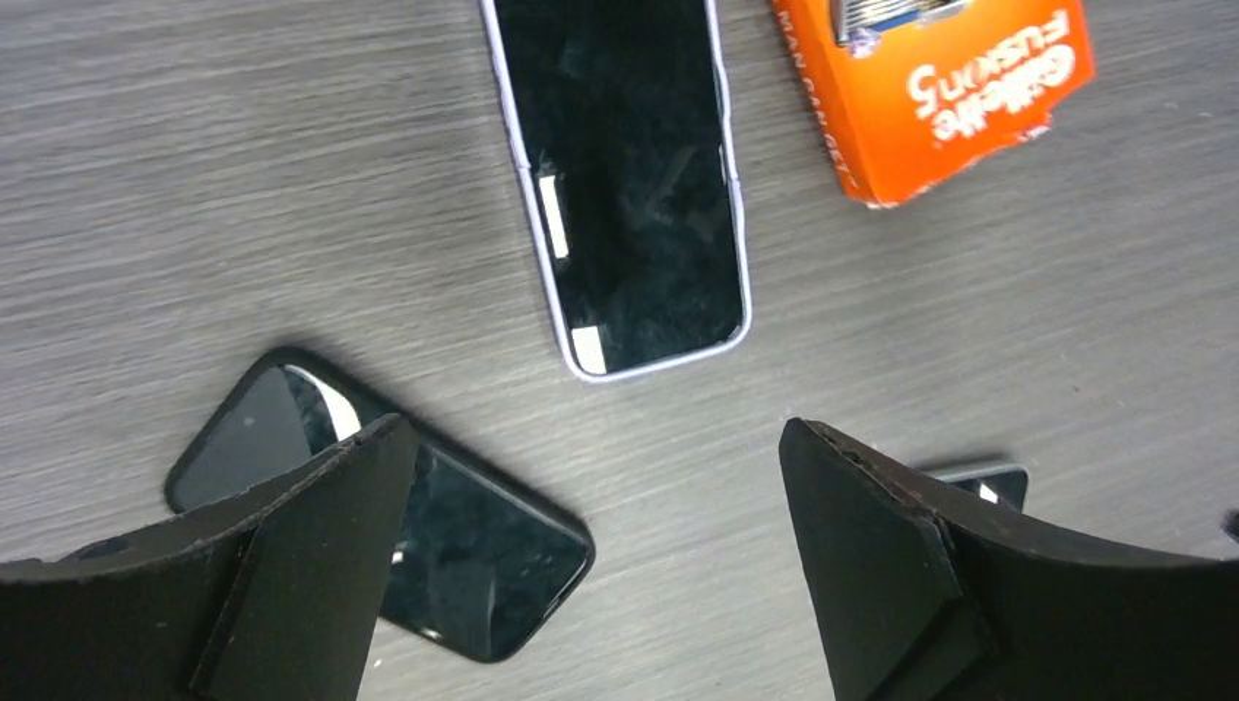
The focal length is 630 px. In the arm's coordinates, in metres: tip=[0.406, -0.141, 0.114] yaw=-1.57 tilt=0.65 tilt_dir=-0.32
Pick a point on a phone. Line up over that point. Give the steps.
Phone: at (608, 66)
Where the gripper would land: (550, 338)
Offset right in the picture ≈ 0.021 m
Offset up in the picture ≈ 0.094 m
Picture right, in the arm's axes = (cos(yaw), sin(yaw)) = (cos(-1.57), sin(-1.57)) = (0.001, -1.000)
Picture up, in the arm's axes = (-sin(yaw), cos(yaw)) = (1.000, 0.001)
Move = offset right × picture right + offset up × picture up = 0.021 × (0.001, -1.000) + 0.094 × (1.000, 0.001) = (0.094, -0.021) m
Goal = tip + move = (0.406, -0.141) + (0.094, -0.021) = (0.500, -0.162) m
Distance to move = √(0.094² + (-0.021)²) = 0.096 m
Lined up already (within 0.02 m)? 0.096 ≥ 0.02, so no
